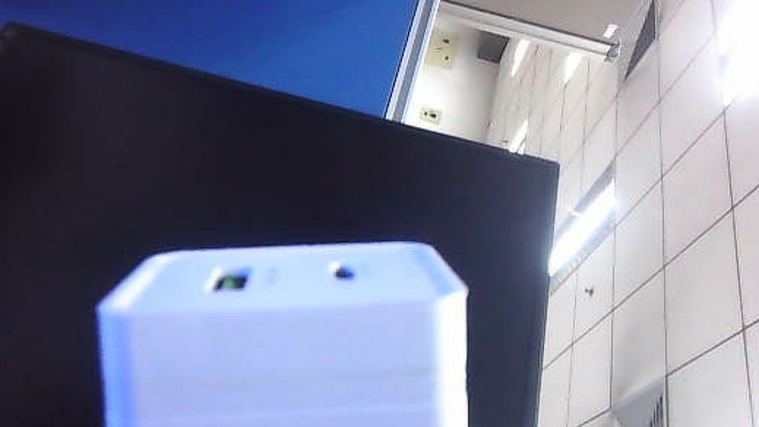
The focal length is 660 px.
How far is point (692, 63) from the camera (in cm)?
378.5
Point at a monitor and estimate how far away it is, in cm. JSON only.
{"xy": [184, 201], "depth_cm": 36.5}
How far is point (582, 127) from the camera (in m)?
4.935
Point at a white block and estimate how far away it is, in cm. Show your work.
Location: (282, 389)
Endpoints: (105, 391), (466, 388)
Span in pixels = sqrt((466 - 105)^2 + (391 - 388)^2) = 361 px
Actual span ≈ 4.6 cm
Distance from the camera = focal length * actual span / span in pixels = 660 * 4.6 / 361 = 8.4 cm
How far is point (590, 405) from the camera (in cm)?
359.7
